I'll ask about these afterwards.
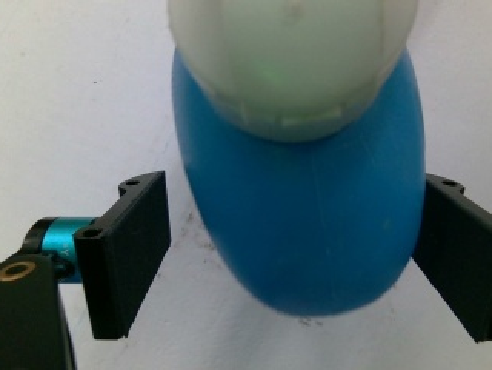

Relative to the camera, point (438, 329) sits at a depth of 19.9 cm.
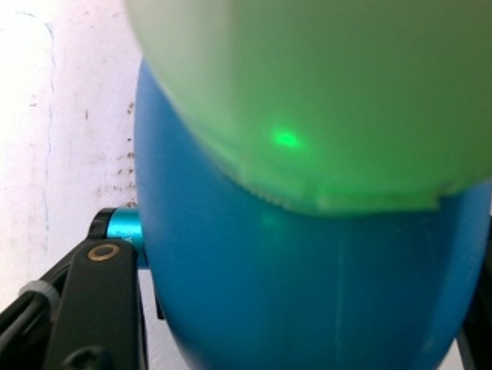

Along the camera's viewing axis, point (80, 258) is 7.8 cm out.
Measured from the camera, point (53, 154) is 22.4 cm away.
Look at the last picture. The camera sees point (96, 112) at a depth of 22.8 cm.
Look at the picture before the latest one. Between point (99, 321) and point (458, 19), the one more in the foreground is point (99, 321).
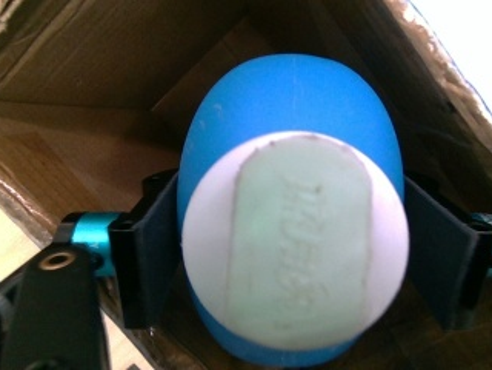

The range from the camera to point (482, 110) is 6.9 cm.
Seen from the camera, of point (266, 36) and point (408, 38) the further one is point (266, 36).
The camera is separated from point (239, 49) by 22.0 cm.
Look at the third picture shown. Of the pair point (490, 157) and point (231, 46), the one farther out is point (231, 46).
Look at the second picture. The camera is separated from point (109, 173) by 21.8 cm.
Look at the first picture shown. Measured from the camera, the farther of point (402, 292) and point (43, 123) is point (43, 123).
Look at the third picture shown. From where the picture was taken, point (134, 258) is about 7.2 cm away.
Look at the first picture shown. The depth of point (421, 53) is 23.1 cm.
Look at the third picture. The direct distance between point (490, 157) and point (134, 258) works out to 8.4 cm.
